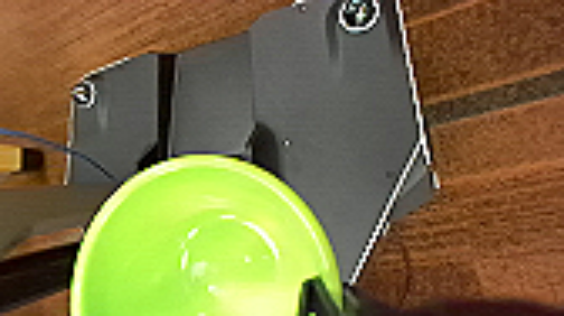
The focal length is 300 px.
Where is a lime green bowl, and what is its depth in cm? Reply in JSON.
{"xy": [206, 243], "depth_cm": 16.8}
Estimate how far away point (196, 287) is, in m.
0.165
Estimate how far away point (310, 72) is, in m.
0.450
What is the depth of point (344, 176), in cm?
40.7
